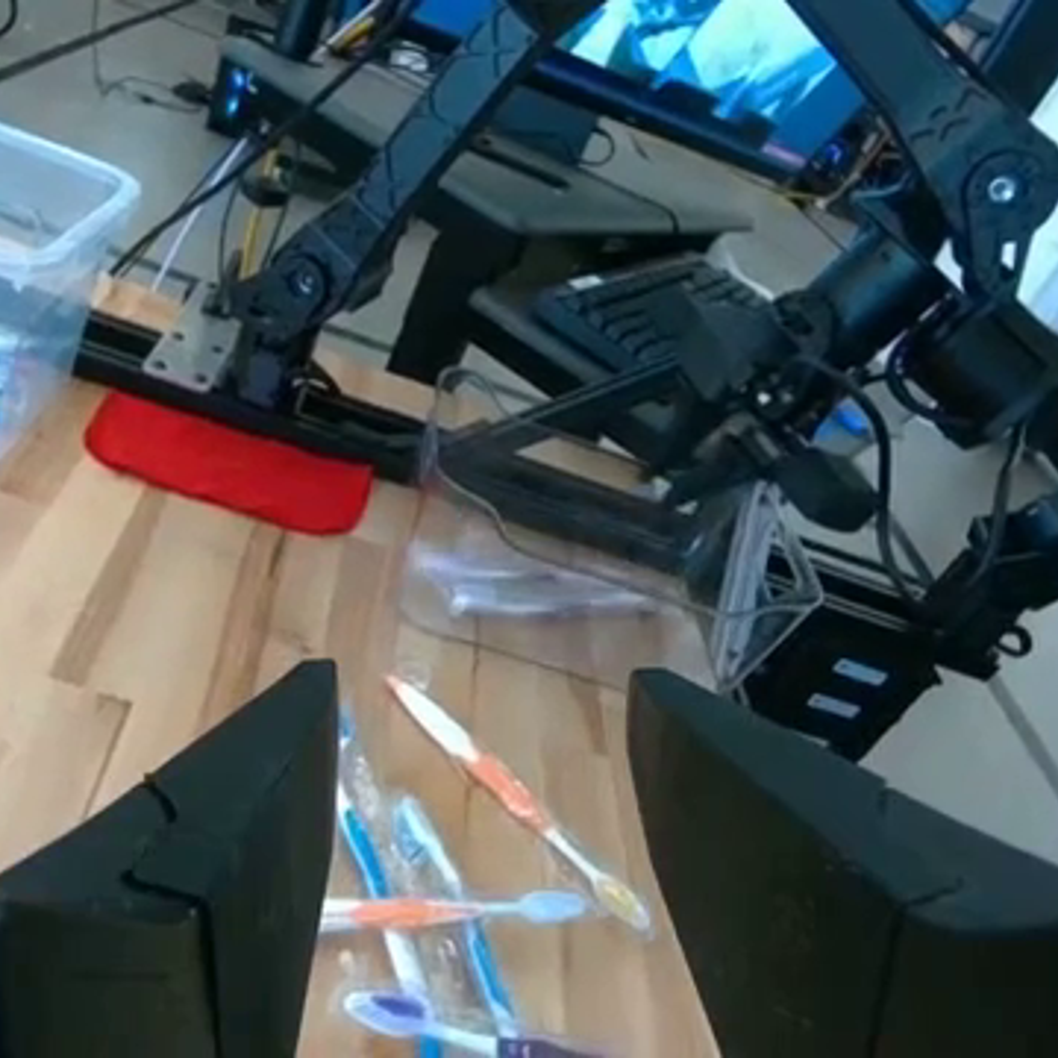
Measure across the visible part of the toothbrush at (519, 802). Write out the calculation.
Physical size ≈ 18.6 cm
Edge pixels: (391, 676), (649, 929)
Size in the image = sqrt((649 - 391)^2 + (929 - 676)^2) = 361 px
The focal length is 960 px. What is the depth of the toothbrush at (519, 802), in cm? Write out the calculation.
Depth = focal length * physical size / size in the image = 960 * 18.6 / 361 = 49.5 cm
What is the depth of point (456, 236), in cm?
91.5
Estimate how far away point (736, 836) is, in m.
0.079
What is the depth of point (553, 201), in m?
0.985
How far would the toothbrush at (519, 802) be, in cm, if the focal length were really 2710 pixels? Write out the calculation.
Depth = focal length * physical size / size in the image = 2710 * 18.6 / 361 = 139.6 cm
